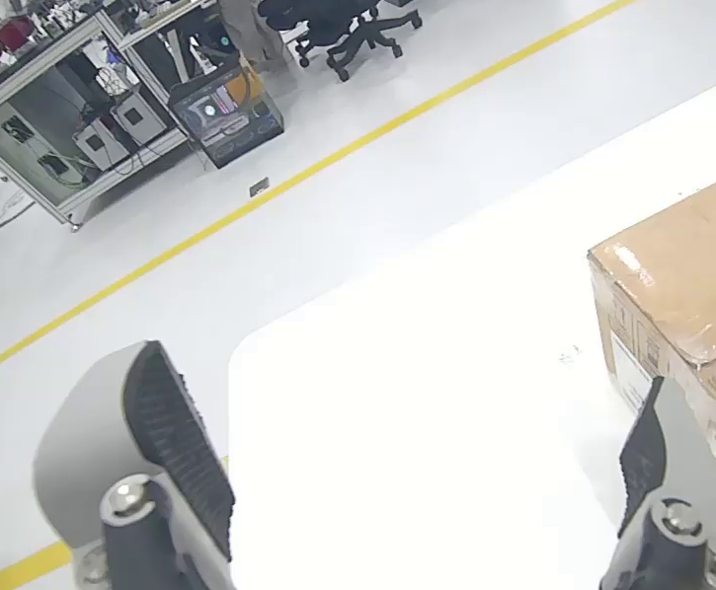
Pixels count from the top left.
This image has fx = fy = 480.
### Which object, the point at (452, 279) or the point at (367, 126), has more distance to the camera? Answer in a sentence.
For the point at (452, 279) versus the point at (367, 126), the deeper object is the point at (367, 126).

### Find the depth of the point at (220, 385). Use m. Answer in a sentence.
Looking through the camera, the point at (220, 385) is about 1.69 metres away.

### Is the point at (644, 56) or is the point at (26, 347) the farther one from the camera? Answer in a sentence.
Depth comparison of the point at (644, 56) and the point at (26, 347): the farther is the point at (26, 347).

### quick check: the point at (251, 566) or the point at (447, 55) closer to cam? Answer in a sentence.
From the camera's viewpoint, the closer of the point at (251, 566) and the point at (447, 55) is the point at (251, 566).

